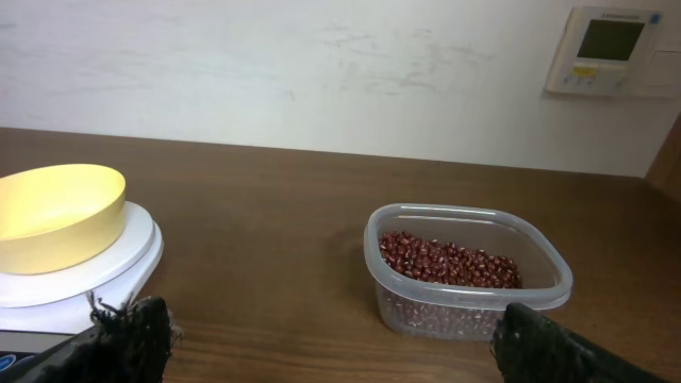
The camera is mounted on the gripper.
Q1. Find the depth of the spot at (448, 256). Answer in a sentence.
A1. The camera is separated from the spot at (448, 256) by 32.6 centimeters.

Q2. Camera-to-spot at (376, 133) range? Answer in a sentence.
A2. Measured from the camera, the spot at (376, 133) is 61.4 centimeters away.

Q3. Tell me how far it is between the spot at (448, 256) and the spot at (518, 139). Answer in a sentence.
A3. The spot at (448, 256) and the spot at (518, 139) sit about 39.2 centimeters from each other.

